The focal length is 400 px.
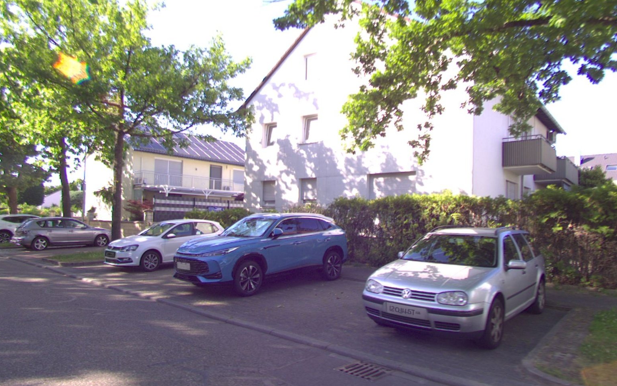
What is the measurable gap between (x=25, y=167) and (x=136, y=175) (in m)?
6.76

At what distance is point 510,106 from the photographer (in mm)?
10497

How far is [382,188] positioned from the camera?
15323 millimetres

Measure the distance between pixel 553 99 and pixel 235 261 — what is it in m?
7.29

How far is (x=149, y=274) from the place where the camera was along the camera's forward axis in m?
11.1

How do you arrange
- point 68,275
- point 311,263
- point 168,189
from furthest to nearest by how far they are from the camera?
point 168,189, point 68,275, point 311,263

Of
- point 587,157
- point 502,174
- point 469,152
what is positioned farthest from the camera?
point 587,157

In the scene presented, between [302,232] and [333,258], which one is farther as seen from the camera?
[333,258]

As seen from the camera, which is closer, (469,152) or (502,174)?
(469,152)

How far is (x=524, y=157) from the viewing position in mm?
15405

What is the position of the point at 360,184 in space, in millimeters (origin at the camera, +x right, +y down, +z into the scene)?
(2033, -306, 15727)

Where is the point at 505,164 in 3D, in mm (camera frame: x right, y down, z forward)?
(7704, -1086, 15860)

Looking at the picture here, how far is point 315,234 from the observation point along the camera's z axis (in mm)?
9686

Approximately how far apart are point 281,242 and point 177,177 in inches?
999

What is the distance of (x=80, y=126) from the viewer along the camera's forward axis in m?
15.9

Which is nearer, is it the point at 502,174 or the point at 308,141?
the point at 502,174

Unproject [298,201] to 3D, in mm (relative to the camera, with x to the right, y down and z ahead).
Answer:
(-436, 373, 17768)

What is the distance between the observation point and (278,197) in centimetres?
1850

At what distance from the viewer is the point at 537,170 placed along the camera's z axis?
16107 mm

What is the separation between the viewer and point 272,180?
18824 millimetres

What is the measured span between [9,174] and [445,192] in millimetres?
30164

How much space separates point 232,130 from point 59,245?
10.3m

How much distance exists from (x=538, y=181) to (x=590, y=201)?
13.1 metres
